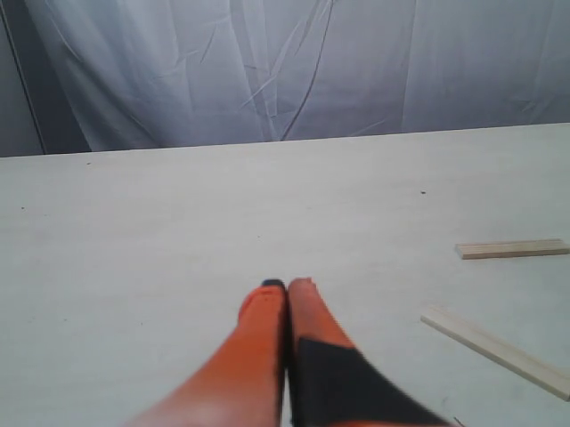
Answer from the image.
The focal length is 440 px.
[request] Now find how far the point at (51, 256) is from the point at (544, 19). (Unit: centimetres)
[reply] about 84.0 cm
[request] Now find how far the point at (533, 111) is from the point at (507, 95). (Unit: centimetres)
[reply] about 7.2 cm
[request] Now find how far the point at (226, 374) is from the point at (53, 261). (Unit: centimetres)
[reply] about 42.0 cm
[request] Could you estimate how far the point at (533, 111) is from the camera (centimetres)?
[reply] about 86.4 cm
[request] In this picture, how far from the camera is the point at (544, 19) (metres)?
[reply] about 0.767 m
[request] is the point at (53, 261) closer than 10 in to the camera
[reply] nope
